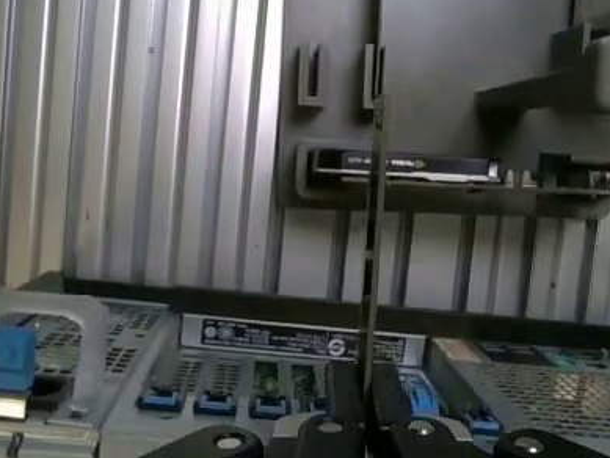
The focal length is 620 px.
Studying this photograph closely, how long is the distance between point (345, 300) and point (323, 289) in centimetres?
1.5

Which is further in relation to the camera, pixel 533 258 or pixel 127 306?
pixel 533 258

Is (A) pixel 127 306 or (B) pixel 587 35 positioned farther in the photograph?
(A) pixel 127 306

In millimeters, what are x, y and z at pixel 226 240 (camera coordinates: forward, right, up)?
(370, -47, -7)

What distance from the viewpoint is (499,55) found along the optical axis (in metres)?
0.361

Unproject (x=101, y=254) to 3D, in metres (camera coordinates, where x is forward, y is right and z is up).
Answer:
(0.365, -0.120, -0.015)

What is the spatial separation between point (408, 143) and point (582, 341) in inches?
6.30

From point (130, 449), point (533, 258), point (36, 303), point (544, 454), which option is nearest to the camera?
point (544, 454)

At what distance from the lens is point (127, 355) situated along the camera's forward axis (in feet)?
0.914

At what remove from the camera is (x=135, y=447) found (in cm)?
20.8

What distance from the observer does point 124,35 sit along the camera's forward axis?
0.353 m

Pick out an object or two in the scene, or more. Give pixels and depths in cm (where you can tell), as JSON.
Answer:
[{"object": "grey holder tray", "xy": [342, 52], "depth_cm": 35.4}, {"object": "ram", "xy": [372, 243]}]

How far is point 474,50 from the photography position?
360 millimetres

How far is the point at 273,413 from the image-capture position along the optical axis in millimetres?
234

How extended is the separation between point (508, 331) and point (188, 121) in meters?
0.228

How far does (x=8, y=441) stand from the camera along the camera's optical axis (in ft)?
0.677

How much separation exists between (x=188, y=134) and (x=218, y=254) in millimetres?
74

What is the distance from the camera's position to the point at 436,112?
14.25 inches
